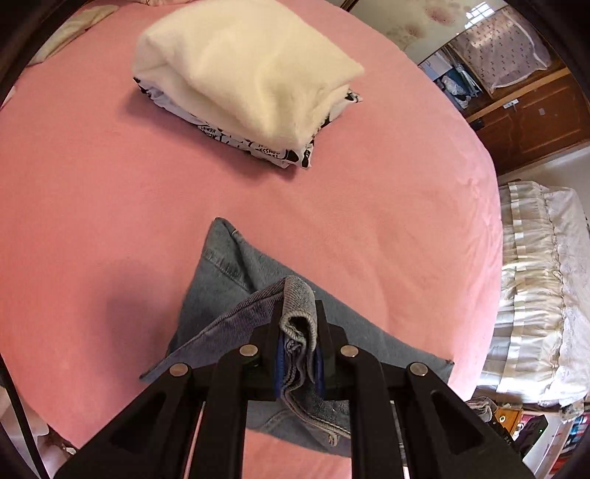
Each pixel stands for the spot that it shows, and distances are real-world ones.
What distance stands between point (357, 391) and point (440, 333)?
0.49 m

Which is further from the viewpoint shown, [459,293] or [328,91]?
[459,293]

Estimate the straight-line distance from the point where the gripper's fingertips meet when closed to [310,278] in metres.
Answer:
0.18

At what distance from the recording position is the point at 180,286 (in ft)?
0.80

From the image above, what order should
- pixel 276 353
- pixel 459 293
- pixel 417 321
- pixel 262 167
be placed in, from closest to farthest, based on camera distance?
pixel 276 353 < pixel 262 167 < pixel 417 321 < pixel 459 293

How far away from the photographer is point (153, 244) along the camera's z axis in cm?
24.0

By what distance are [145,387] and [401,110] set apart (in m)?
0.82

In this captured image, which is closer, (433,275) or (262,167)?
(262,167)

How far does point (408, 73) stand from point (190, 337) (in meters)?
1.10

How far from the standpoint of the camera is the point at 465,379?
446 mm

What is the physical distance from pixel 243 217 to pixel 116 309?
20.4 cm

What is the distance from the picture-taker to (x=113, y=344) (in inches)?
7.65

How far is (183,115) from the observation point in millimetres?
266

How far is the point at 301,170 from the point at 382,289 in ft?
0.78

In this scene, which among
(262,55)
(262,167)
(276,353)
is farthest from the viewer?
(262,167)

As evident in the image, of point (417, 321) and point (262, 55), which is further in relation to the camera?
point (417, 321)

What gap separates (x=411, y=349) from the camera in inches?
14.40

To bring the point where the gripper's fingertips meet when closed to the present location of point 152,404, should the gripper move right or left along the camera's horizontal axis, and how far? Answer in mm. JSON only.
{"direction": "left", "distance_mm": 42}

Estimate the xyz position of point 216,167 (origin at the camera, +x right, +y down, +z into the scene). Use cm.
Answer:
(-10.6, -11.3, 28.8)

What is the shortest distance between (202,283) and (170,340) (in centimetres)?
8.1

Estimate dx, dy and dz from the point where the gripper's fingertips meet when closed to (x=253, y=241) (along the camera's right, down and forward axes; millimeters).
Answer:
(-52, -46, 161)

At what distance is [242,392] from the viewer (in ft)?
0.19

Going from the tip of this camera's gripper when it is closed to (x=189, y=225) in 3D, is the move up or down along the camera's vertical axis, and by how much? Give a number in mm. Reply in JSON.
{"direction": "up", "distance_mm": 65}

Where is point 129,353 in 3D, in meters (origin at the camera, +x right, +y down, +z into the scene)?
(-0.198, 0.126, 0.201)

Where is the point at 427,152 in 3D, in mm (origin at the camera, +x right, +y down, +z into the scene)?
(374, -273, 520)

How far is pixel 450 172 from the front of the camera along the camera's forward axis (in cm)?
56.7

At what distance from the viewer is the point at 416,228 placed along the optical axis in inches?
16.66
